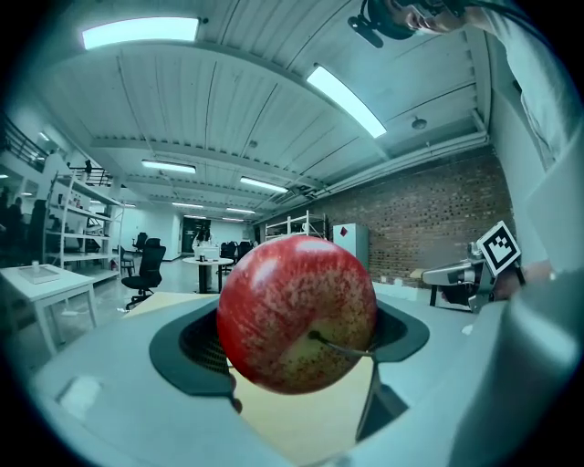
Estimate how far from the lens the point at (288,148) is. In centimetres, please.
The depth is 234.3 cm.
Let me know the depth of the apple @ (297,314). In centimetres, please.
Somewhere near 6.0 cm.
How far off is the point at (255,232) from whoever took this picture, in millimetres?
Roughly 5289 mm from the viewpoint.
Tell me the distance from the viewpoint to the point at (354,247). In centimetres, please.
235.1 cm from the camera.
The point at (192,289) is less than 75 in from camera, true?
no
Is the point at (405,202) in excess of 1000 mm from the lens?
yes
